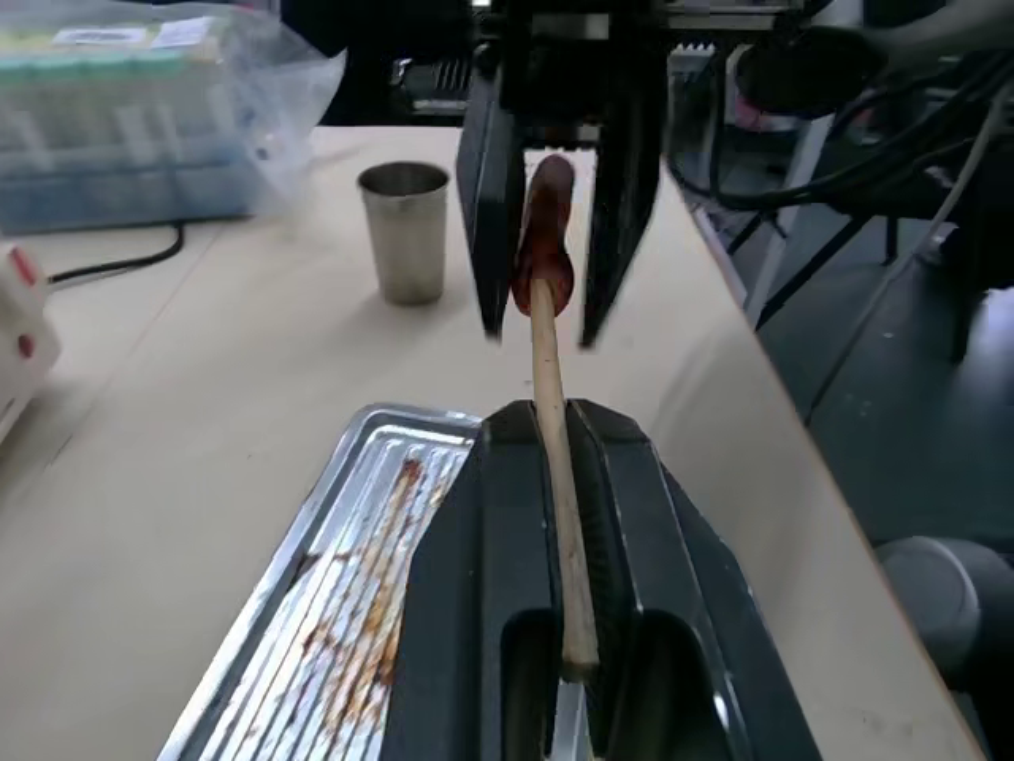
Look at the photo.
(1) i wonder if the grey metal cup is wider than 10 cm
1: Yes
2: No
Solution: 2: No
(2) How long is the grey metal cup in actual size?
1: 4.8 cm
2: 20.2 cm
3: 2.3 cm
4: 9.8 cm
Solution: 4: 9.8 cm
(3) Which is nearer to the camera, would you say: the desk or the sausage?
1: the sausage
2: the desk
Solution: 1: the sausage
